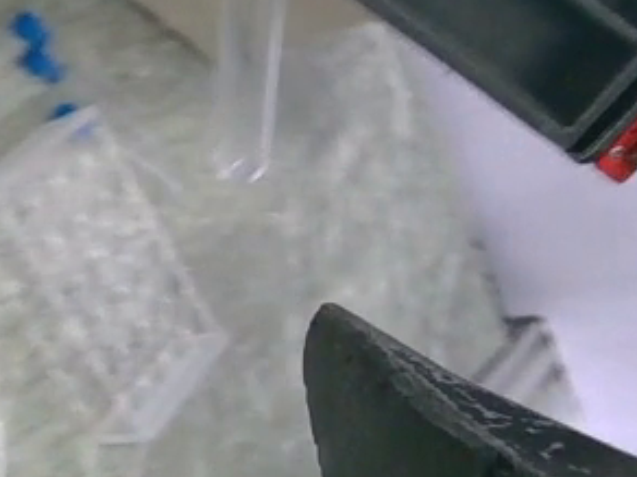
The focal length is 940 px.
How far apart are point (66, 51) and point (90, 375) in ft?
0.528

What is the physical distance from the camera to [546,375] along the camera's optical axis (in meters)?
0.836

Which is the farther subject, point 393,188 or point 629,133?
point 393,188

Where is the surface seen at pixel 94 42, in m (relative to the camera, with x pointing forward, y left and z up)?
(0.473, 0.114, 0.101)

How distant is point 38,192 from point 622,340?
0.551m

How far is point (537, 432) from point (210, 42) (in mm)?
452

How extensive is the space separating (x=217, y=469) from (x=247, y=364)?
0.205ft

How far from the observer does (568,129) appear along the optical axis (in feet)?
0.665

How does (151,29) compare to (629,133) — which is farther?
(151,29)

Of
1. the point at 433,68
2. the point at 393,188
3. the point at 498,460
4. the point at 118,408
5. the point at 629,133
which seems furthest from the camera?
the point at 433,68

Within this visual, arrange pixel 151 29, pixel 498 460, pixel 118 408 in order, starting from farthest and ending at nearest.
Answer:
pixel 151 29 > pixel 118 408 > pixel 498 460

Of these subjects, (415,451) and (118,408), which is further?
(118,408)

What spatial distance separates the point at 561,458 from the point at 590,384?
78.9 centimetres

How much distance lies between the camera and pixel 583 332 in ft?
2.758

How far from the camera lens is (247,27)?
199mm

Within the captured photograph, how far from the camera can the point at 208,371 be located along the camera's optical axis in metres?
0.499

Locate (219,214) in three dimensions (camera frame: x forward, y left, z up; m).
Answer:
(0.531, 0.057, 0.013)

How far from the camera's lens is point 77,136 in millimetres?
450

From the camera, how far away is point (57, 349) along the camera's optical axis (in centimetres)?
41.5

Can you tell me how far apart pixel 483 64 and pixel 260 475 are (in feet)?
1.184

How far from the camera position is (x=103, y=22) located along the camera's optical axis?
18.91 inches

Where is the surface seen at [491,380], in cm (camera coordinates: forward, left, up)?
(75.9, -12.2, -10.5)

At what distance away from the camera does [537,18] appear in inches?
7.86
